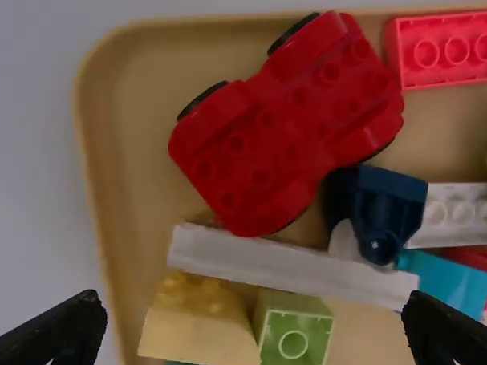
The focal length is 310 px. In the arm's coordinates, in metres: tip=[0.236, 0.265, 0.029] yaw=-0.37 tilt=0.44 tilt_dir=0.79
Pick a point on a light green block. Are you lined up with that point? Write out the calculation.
Light green block: pixel (294, 335)
Where the gripper would land: (236, 274)
Gap right in the picture ≈ 0.026 m
Gap up in the picture ≈ -0.030 m
Picture right, in the arm's axes = (cos(yaw), sin(yaw)) = (cos(-0.37), sin(-0.37)) = (0.932, -0.362)
Picture up, in the arm's axes = (-sin(yaw), cos(yaw)) = (0.362, 0.932)
Move = gap right * picture right + gap up * picture up = 0.026 * (0.932, -0.362) + (-0.030) * (0.362, 0.932) = (0.013, -0.037) m
New position = tip + move = (0.236, 0.265) + (0.013, -0.037) = (0.249, 0.228) m
Distance to move = sqrt(0.013^2 + (-0.037)^2) = 0.039 m
Lined up (within 0.02 m)? 0.039 >= 0.02, so no
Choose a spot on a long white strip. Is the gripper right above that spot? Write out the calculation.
Long white strip: pixel (287, 268)
Where the gripper would land: (236, 274)
Gap right in the picture ≈ 0.021 m
Gap up in the picture ≈ 0.003 m
Picture right, in the arm's axes = (cos(yaw), sin(yaw)) = (cos(-0.37), sin(-0.37)) = (0.932, -0.362)
Picture up, in the arm's axes = (-sin(yaw), cos(yaw)) = (0.362, 0.932)
Move = gap right * picture right + gap up * picture up = 0.021 * (0.932, -0.362) + 0.003 * (0.362, 0.932) = (0.021, -0.005) m
New position = tip + move = (0.236, 0.265) + (0.021, -0.005) = (0.257, 0.260) m
Distance to move = sqrt(0.021^2 + (-0.005)^2) = 0.022 m
Lined up (within 0.02 m)? 0.022 >= 0.02, so no
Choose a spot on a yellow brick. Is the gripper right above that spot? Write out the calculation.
Yellow brick: pixel (200, 325)
Where the gripper would land: (236, 274)
Gap right in the picture ≈ -0.015 m
Gap up in the picture ≈ -0.017 m
Picture right, in the arm's axes = (cos(yaw), sin(yaw)) = (cos(-0.37), sin(-0.37)) = (0.932, -0.362)
Picture up, in the arm's axes = (-sin(yaw), cos(yaw)) = (0.362, 0.932)
Move = gap right * picture right + gap up * picture up = -0.015 * (0.932, -0.362) + (-0.017) * (0.362, 0.932) = (-0.020, -0.010) m
New position = tip + move = (0.236, 0.265) + (-0.020, -0.010) = (0.216, 0.255) m
Distance to move = sqrt((-0.020)^2 + (-0.010)^2) = 0.022 m
Lined up (within 0.02 m)? 0.022 >= 0.02, so no
